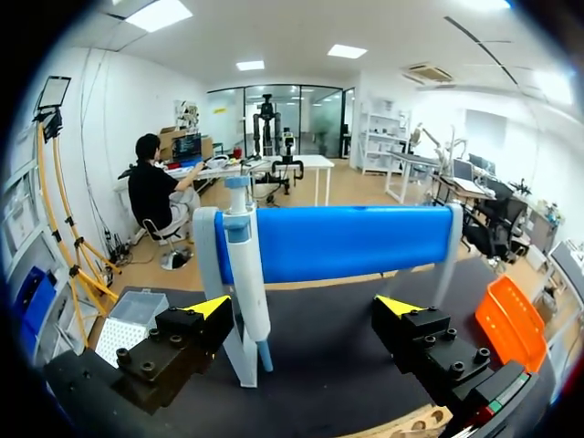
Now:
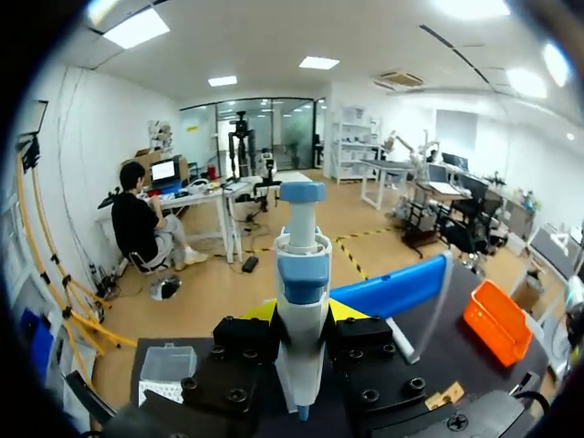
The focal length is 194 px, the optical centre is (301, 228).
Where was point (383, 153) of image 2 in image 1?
[411, 148]
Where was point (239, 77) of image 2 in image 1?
[267, 62]
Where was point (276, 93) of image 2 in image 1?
[304, 80]
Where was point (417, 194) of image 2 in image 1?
[440, 189]
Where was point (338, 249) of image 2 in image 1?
hidden
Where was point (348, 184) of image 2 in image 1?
[372, 176]
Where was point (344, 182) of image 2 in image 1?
[369, 173]
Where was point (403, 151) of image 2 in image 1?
[430, 144]
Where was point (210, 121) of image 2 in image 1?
[238, 105]
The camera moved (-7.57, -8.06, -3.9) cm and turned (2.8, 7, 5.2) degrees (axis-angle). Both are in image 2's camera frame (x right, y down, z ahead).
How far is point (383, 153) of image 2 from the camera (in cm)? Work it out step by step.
Same point in image 1: (411, 148)
Lens distortion: too large to triangulate
Estimated depth ≈ 450.6 cm
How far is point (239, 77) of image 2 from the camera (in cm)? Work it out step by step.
Same point in image 1: (267, 62)
Lens distortion: too large to triangulate
Estimated depth ≈ 319.2 cm
